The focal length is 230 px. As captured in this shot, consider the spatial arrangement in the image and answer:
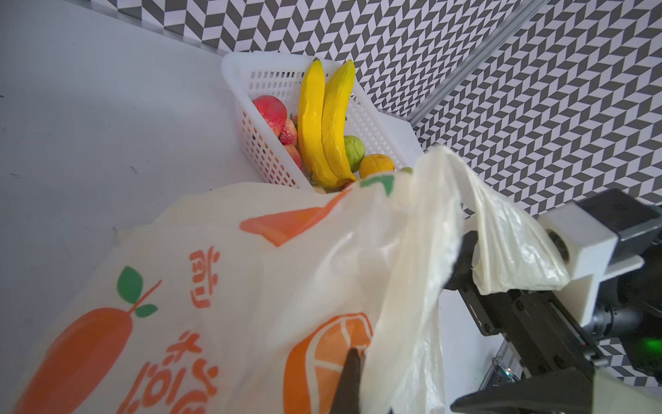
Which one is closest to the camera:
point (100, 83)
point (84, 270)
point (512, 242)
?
point (512, 242)

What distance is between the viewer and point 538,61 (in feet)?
1.914

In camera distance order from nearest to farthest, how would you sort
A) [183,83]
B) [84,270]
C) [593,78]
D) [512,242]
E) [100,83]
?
[512,242] → [84,270] → [100,83] → [183,83] → [593,78]

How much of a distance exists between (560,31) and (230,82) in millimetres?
772

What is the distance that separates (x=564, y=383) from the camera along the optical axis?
0.115 meters

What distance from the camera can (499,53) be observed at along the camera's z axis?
64.6cm

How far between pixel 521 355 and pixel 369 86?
0.647 metres

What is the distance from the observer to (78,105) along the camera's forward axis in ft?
0.966

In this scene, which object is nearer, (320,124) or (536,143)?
(320,124)

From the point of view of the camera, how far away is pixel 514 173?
63.3 centimetres

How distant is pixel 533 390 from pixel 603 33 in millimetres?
780

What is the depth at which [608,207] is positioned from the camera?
11.7 cm

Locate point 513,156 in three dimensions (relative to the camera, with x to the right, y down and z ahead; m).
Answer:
(0.527, -0.139, 0.635)

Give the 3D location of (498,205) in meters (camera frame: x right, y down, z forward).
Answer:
(0.086, -0.001, 0.112)

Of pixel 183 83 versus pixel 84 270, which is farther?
pixel 183 83

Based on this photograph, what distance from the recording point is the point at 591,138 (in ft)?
1.684

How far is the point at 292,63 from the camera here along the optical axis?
360 millimetres

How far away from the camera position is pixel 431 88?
2.476 feet

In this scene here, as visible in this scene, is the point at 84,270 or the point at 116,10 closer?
the point at 84,270

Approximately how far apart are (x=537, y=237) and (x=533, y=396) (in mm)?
88

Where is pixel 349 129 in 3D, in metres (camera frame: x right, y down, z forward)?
(0.044, -0.147, 0.492)

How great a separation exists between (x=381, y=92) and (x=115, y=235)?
0.661m

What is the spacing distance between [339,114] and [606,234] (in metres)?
0.344
